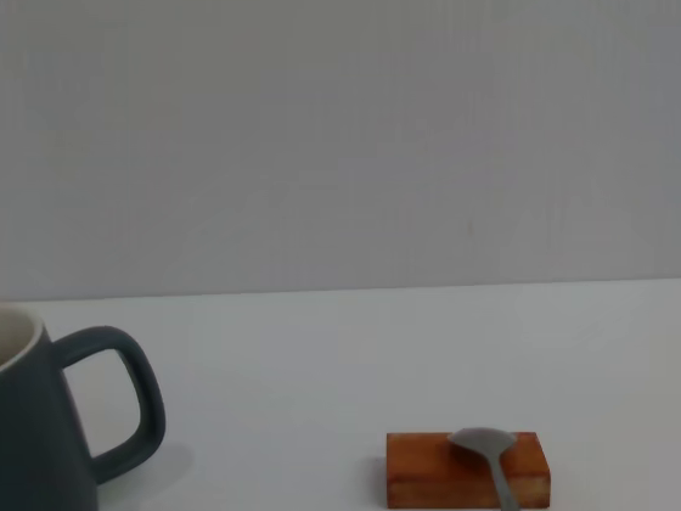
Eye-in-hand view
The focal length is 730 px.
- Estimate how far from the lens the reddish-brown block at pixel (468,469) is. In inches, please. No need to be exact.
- 11 inches
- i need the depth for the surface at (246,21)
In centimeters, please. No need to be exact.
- 43 centimeters
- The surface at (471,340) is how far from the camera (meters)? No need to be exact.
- 0.42 meters
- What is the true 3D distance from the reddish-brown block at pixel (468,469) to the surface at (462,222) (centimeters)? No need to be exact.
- 22 centimeters
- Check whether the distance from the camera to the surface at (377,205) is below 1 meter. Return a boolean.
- true
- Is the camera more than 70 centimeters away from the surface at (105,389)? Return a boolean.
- false
